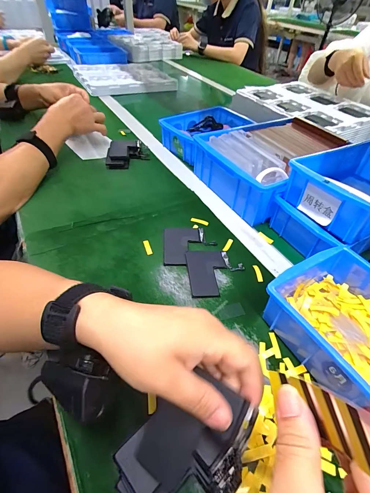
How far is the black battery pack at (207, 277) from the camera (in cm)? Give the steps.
Endpoints: (186, 268), (244, 268)
True span ≈ 8.1 cm
Apparent span = 244 - 186 = 58 px
Focal length ≈ 260 px
Distance from the camera = focal length * true span / apparent span = 260 * 8.1 / 58 = 36.3 cm
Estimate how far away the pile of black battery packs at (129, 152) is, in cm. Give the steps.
Endpoints: (106, 155), (149, 155)
True span ≈ 9.6 cm
Apparent span = 149 - 106 = 43 px
Distance from the camera = focal length * true span / apparent span = 260 * 9.6 / 43 = 58.0 cm
